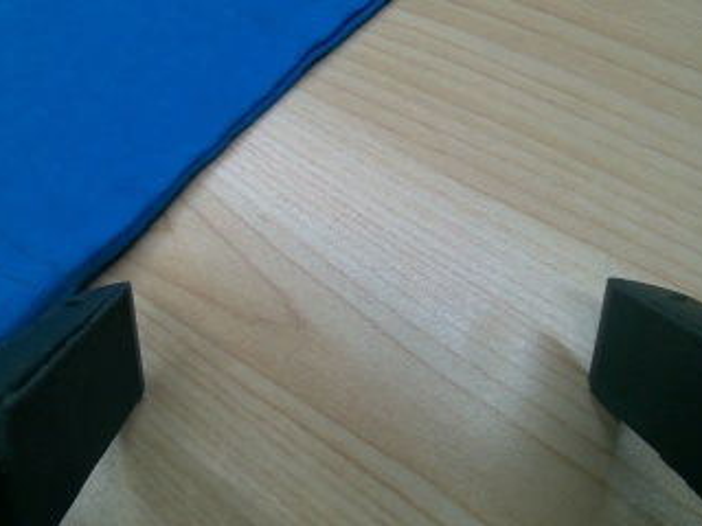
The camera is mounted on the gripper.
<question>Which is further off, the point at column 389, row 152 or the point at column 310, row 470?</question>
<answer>point at column 389, row 152</answer>
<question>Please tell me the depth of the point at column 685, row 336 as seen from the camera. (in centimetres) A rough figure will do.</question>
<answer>7</answer>
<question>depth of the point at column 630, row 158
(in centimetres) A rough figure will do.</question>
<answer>13</answer>
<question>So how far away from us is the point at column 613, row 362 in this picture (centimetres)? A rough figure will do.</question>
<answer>8</answer>
